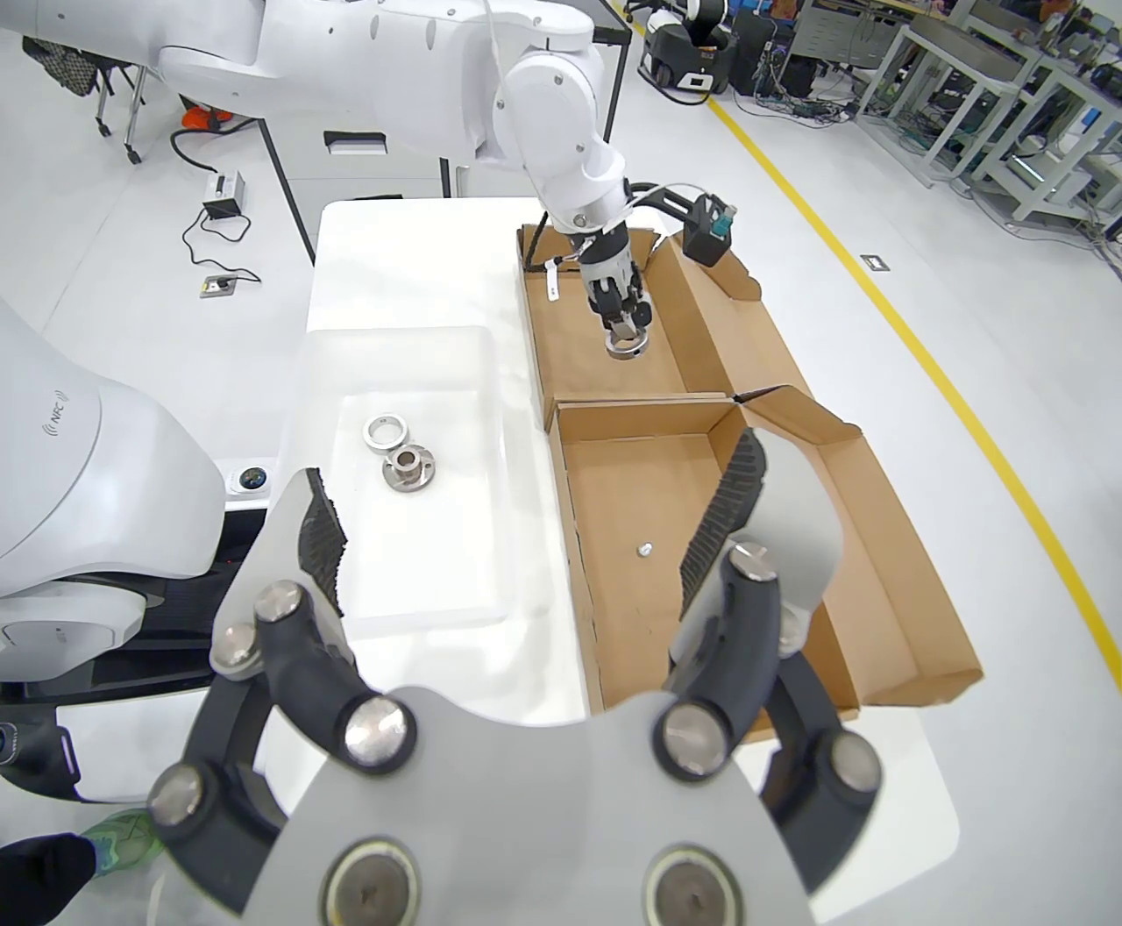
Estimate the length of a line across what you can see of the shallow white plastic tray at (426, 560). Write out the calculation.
True size ≈ 30.5 cm
Opposite edges: (382, 329), (398, 633)
Apparent size = √((398 − 382)² + (633 − 329)²) = 304 px
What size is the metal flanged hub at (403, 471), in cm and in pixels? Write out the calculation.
True size ≈ 5.3 cm
Opposite edges: (386, 480), (432, 457)
Apparent size = √((432 − 386)² + (480 − 457)²) = 51 px
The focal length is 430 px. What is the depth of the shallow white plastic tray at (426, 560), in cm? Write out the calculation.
Distance = focal length × true size ÷ apparent size = 430 × 30.5 ÷ 304 = 43.1 cm
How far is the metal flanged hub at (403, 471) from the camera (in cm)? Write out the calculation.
Distance = focal length × true size ÷ apparent size = 430 × 5.3 ÷ 51 = 44.7 cm
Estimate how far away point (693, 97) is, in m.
2.979
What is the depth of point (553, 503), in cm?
46.7
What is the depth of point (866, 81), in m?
3.470
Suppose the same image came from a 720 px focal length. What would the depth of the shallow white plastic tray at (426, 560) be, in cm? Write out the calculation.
Distance = focal length × true size ÷ apparent size = 720 × 30.5 ÷ 304 = 72.2 cm
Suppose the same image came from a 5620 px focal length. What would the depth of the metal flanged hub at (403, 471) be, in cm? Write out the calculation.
Distance = focal length × true size ÷ apparent size = 5620 × 5.3 ÷ 51 = 584.0 cm
